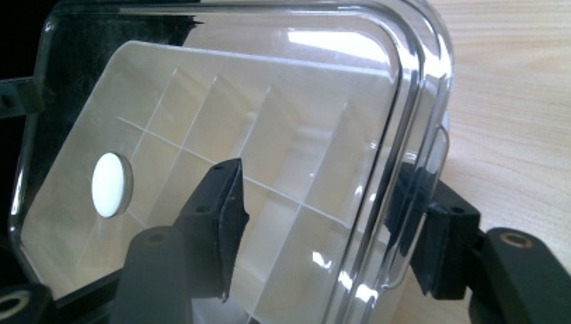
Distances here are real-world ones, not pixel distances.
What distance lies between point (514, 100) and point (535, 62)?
0.081 feet

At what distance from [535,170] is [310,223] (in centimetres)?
12.1

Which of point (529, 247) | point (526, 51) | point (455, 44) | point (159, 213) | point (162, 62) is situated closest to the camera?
point (529, 247)

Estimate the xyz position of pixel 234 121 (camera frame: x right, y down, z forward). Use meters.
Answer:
(-0.041, -0.033, 0.247)

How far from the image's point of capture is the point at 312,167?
0.217 meters

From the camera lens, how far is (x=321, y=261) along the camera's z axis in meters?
0.188

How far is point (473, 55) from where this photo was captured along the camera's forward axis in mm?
190

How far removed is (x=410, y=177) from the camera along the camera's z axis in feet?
0.273

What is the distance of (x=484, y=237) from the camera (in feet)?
0.224

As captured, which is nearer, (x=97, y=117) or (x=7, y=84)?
(x=7, y=84)

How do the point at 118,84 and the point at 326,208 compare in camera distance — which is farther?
the point at 118,84

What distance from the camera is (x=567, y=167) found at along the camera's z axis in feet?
0.491

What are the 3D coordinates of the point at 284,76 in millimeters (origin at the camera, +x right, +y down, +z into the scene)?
(-1, -51, 182)

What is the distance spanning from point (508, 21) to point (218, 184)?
206mm

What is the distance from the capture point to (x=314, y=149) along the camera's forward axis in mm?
222

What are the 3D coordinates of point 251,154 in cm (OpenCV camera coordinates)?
(-2.2, -0.5, 20.5)

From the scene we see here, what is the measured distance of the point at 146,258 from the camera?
0.204 ft

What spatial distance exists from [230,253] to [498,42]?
0.203m

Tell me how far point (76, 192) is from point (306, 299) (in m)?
0.233

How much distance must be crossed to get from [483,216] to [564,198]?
0.036m

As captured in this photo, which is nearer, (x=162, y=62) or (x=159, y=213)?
(x=159, y=213)

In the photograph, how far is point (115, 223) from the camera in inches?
10.10

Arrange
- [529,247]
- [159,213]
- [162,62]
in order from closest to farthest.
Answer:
1. [529,247]
2. [159,213]
3. [162,62]
